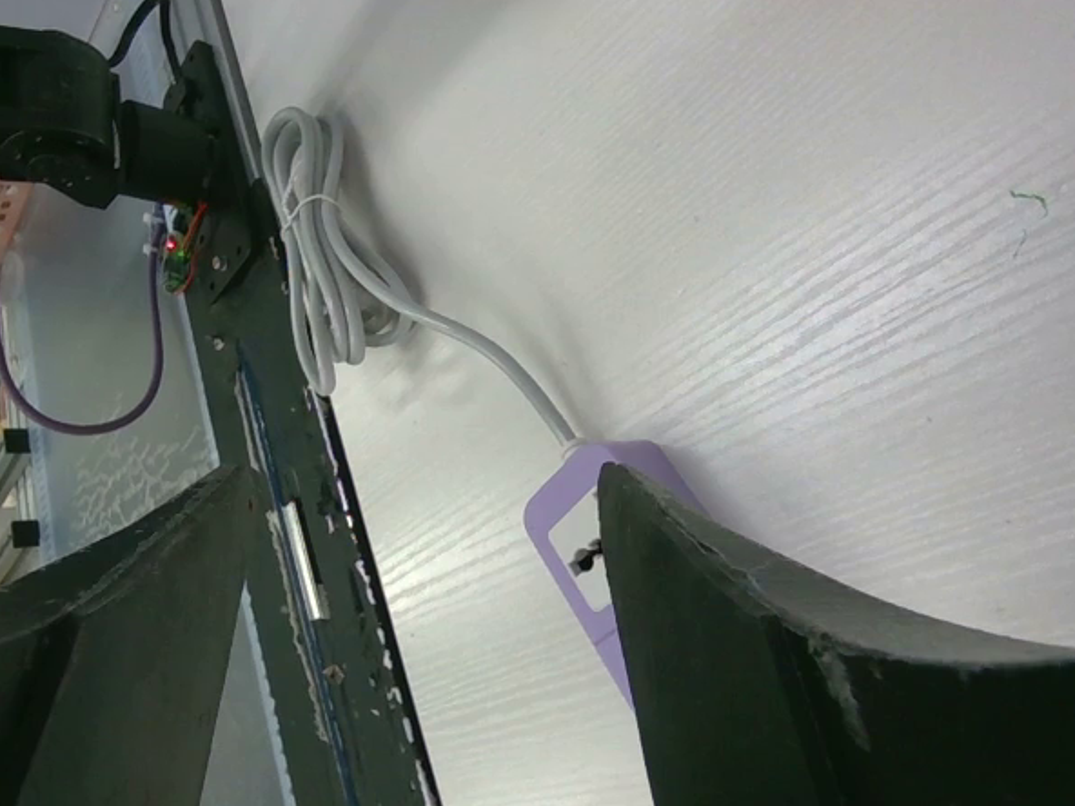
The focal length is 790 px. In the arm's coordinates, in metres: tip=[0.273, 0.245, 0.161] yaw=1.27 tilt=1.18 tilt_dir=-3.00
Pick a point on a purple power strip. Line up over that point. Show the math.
Purple power strip: at (560, 512)
Spot straight below the gripper: (768, 472)
Offset right in the picture ≈ -0.063 m
Offset up in the picture ≈ -0.014 m
Picture right, in the arm's axes = (cos(yaw), sin(yaw)) = (cos(1.27), sin(1.27)) = (0.296, 0.955)
Picture up, in the arm's axes = (-sin(yaw), cos(yaw)) = (-0.955, 0.296)
Move = offset right × picture right + offset up × picture up = -0.063 × (0.296, 0.955) + (-0.014) × (-0.955, 0.296) = (-0.005, -0.064) m
New position = tip + move = (0.273, 0.245) + (-0.005, -0.064) = (0.268, 0.181) m
Length of the move = √((-0.005)² + (-0.064)²) = 0.064 m
Lined up before moving (within 0.02 m)? 0.064 ≥ 0.02, so no
